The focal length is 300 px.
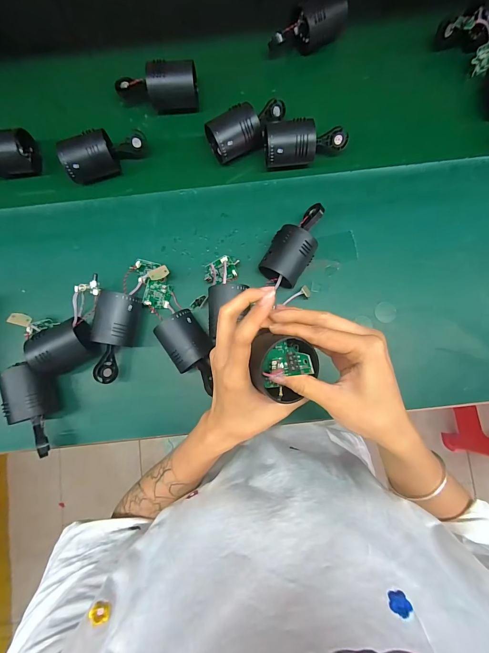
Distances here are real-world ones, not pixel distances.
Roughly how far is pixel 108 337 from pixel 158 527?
0.215 metres

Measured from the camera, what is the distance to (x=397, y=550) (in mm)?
215

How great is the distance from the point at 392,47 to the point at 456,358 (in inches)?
24.99

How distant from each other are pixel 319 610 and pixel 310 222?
383mm

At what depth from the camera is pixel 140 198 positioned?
44.7cm

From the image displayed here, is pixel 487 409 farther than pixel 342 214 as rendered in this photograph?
Yes

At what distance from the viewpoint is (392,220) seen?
43.8 cm

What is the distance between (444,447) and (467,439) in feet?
0.441

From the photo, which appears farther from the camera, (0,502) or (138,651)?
(0,502)

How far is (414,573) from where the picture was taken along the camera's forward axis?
201 millimetres

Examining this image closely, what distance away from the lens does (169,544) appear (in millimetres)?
239

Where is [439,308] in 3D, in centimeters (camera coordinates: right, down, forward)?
(27.3, -2.6, 42.6)

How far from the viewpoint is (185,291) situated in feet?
1.427

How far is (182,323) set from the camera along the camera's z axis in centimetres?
37.4

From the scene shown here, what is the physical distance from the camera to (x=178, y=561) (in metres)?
0.222

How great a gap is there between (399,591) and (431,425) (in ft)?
3.753

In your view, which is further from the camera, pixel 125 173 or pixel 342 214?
pixel 125 173

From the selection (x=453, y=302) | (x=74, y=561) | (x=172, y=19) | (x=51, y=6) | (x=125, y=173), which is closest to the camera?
(x=74, y=561)

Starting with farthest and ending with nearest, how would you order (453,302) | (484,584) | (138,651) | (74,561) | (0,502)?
(0,502) > (453,302) > (74,561) > (484,584) > (138,651)

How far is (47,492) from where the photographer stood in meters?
1.115

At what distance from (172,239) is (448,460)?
130.1 centimetres

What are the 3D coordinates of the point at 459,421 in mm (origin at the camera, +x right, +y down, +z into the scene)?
(727, 321, 1029)

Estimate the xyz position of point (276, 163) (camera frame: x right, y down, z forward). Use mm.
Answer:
(44, -227, 426)
